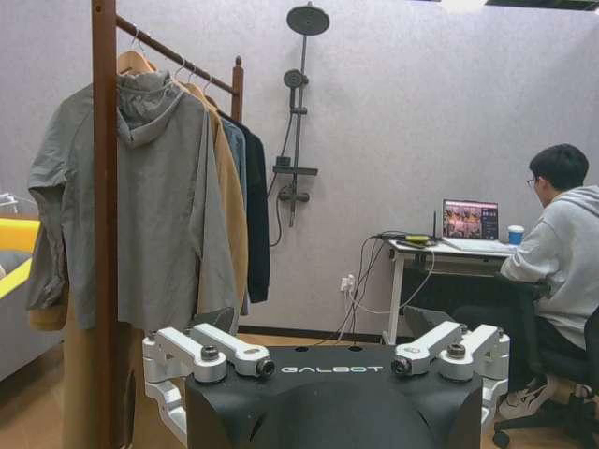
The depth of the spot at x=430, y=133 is 2.34 m.
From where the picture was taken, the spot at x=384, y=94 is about 2.32 m away.
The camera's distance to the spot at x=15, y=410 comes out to 1.56 m.
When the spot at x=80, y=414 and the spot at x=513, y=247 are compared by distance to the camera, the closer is the spot at x=80, y=414.
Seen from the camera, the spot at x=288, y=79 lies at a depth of 2.13 m.
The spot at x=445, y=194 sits 2.39 m from the camera.
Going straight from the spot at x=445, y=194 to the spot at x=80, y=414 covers 2.20 m.
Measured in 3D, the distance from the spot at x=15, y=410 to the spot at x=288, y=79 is 2.07 m.
